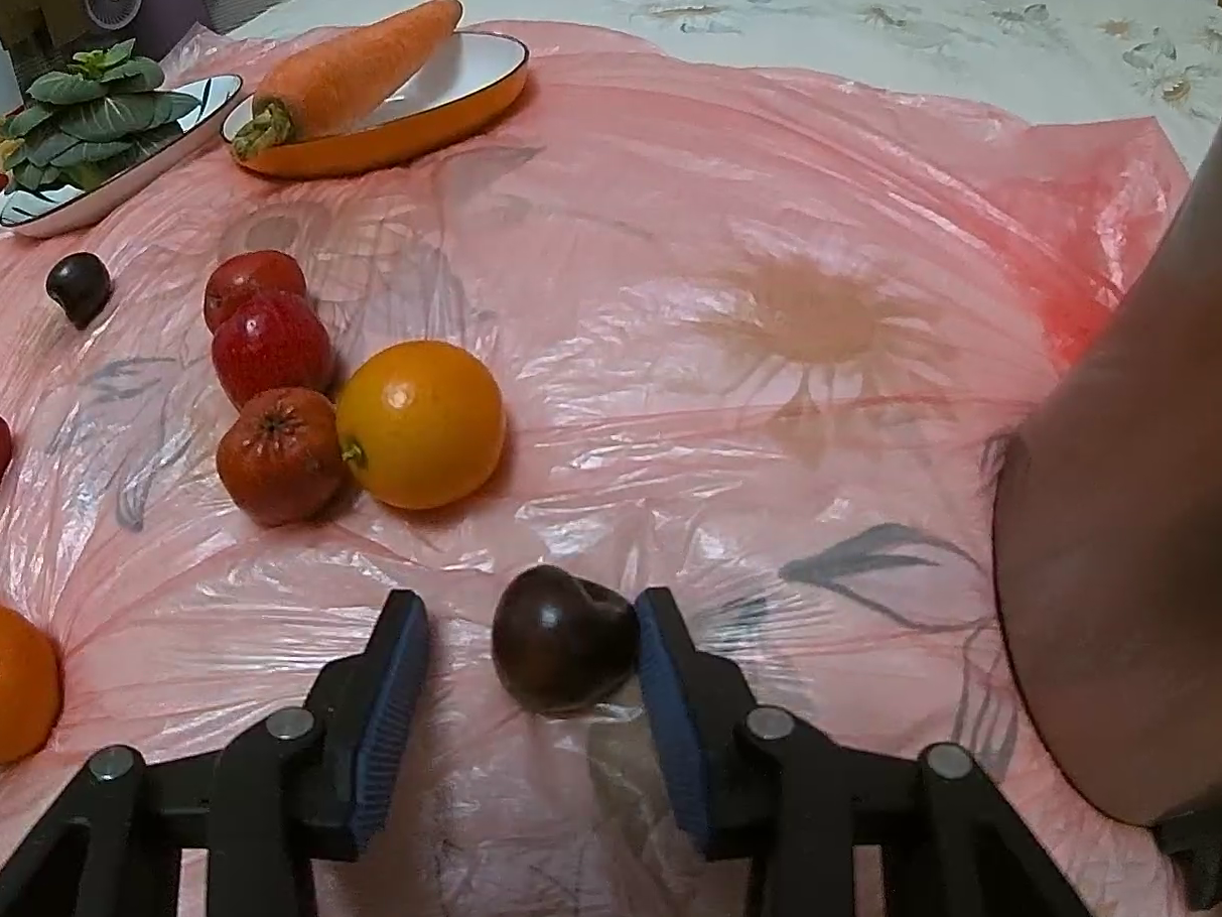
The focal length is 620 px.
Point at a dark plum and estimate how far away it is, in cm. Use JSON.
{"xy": [562, 651], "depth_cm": 9.9}
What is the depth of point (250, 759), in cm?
6.6
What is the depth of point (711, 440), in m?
0.140
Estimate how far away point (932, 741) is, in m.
0.094
